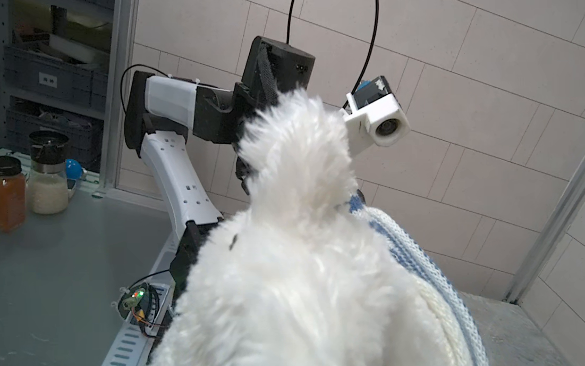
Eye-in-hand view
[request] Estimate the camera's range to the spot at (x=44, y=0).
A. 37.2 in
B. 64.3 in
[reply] B
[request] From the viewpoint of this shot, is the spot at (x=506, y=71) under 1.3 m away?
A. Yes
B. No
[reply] A
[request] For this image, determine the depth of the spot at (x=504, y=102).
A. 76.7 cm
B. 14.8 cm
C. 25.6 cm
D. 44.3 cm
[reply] A
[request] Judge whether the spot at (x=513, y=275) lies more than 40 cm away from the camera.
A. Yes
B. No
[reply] A
